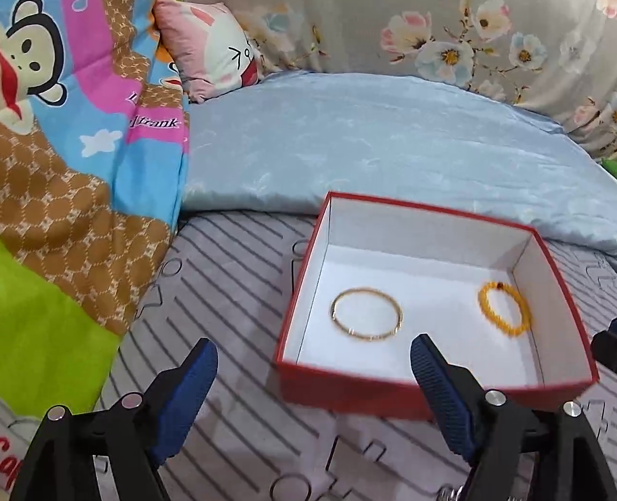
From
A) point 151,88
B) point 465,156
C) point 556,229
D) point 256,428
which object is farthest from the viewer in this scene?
point 151,88

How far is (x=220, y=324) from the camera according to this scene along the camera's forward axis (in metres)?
0.24

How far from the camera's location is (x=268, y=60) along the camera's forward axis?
90.0 centimetres

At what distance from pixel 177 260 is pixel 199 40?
25.93 inches

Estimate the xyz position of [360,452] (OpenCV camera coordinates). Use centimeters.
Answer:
(3.4, 13.3, 16.0)

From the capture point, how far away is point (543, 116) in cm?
81.3

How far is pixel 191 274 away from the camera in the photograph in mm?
279

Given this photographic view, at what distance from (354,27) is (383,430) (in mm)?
1072

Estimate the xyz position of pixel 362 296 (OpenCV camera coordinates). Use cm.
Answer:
(4.9, 4.1, 26.4)

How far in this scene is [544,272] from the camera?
0.22 metres

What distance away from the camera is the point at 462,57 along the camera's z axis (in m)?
0.79

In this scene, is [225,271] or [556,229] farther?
[556,229]

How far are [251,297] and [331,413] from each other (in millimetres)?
124

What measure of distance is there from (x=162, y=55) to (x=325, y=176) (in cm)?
61.6

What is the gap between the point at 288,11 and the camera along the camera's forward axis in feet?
2.46

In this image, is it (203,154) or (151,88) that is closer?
(203,154)

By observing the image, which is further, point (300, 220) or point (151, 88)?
point (151, 88)

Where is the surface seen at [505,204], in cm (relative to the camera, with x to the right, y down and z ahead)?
(26.4, -6.3, 33.2)

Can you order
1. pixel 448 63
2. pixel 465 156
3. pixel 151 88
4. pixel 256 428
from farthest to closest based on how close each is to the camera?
pixel 448 63 → pixel 151 88 → pixel 465 156 → pixel 256 428

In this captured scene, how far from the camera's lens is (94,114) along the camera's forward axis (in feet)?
1.03

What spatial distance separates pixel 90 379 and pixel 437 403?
25.5cm

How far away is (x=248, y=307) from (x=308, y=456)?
13.5 cm

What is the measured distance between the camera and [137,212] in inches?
12.15
